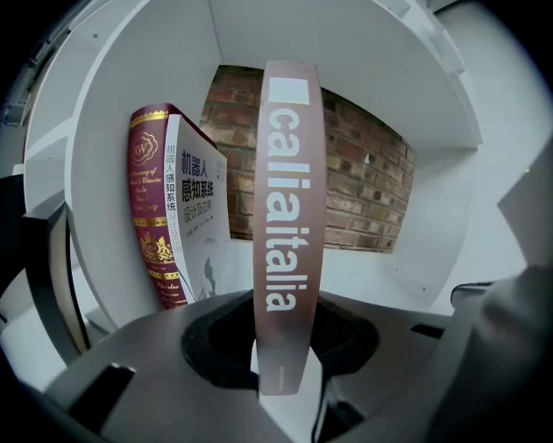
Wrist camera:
Camera distance of the white book at pixel [200, 217]? (Unit: centimeters) Answer in a sentence.
Answer: I'd estimate 14.6 centimeters.
Is it the brown book at pixel [289, 217] or point [384, 144] that's farther from the camera? Tell me briefly.
Answer: Farther: point [384, 144]
does point [241, 216] sit further than 50 centimeters away from the lens
Yes or no?
Answer: No.
Please report the distance between the lens and point [351, 201]. (Unit: centimeters) Answer in a sentence.
Answer: It's 40.8 centimeters away.
Point [362, 124] vs point [223, 167]: how much deeper into the scene is the first? (Unit: centimeters) Answer in a sentence.
Answer: It's 10.8 centimeters deeper.
